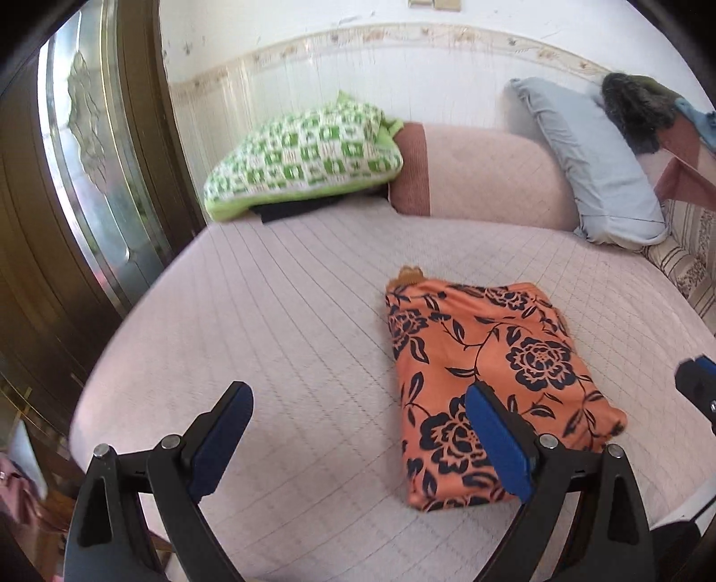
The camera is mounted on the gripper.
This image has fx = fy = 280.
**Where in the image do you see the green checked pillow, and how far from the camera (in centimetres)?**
(304, 157), 50.5 cm

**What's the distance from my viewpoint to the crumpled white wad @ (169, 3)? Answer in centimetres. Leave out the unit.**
not found

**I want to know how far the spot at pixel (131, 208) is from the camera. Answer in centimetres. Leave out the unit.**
66.2

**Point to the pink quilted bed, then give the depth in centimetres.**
(269, 314), 39.1 cm

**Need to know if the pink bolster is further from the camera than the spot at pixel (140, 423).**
yes

